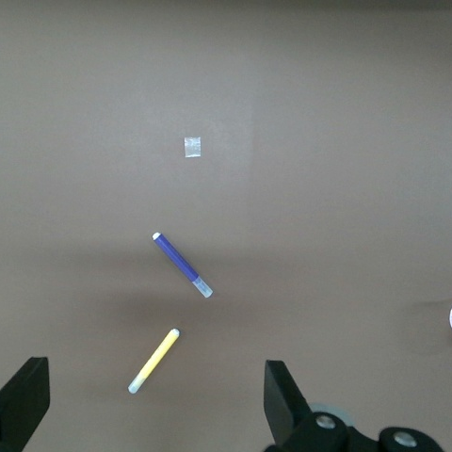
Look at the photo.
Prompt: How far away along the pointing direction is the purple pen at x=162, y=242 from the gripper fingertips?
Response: about 41.6 cm

